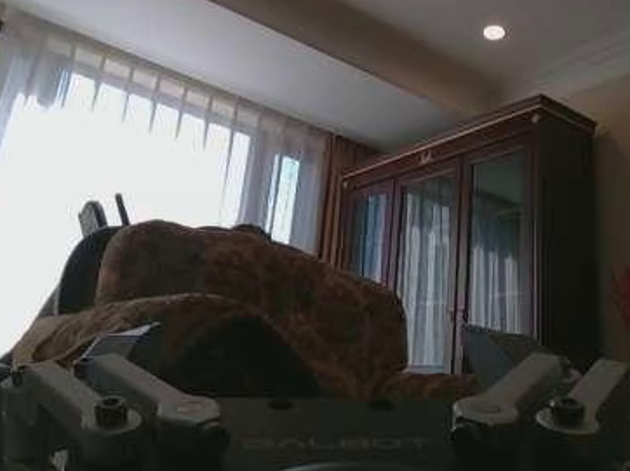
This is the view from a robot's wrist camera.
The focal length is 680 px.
Given pixel x=176, y=44 and pixel x=230, y=141, return the one farther from the camera. Format: JSON

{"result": "pixel x=230, y=141"}

Given pixel x=402, y=98 and pixel x=618, y=252, return the one closer to the camera. Format: JSON

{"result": "pixel x=618, y=252"}

Of pixel x=578, y=244 and pixel x=444, y=82, which sits deeper in the scene? Format: JSON

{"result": "pixel x=444, y=82"}

How far is pixel x=404, y=56 from where the picture was taken in cm? Roughly is fine. Format: JSON

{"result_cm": 384}

What distance separates pixel x=578, y=244 from pixel x=618, y=252 in cm? Roughly is fine. Format: JSON

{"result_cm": 18}

